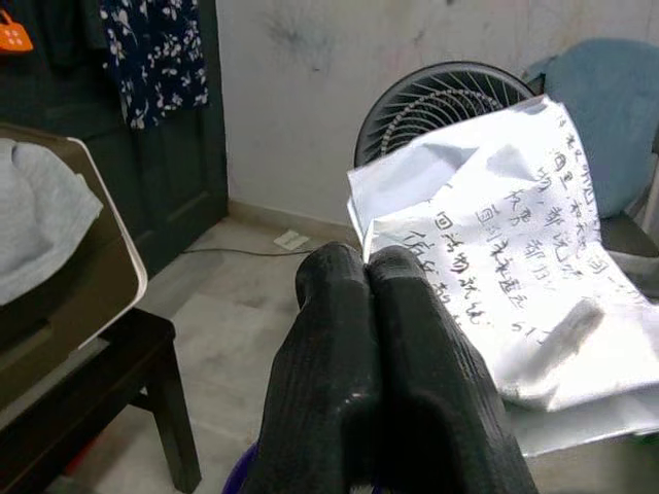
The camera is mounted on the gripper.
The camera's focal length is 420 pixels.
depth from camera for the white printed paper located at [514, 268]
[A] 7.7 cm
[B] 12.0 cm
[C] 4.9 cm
[B]
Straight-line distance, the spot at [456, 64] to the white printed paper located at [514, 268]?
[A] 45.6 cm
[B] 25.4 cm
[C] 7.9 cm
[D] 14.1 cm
[A]
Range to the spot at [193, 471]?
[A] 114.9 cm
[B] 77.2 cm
[B]
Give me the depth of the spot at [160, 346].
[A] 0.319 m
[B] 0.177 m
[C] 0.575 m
[C]
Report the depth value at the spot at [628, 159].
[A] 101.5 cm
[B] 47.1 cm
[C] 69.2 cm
[A]
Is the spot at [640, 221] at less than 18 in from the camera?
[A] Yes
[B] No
[B]
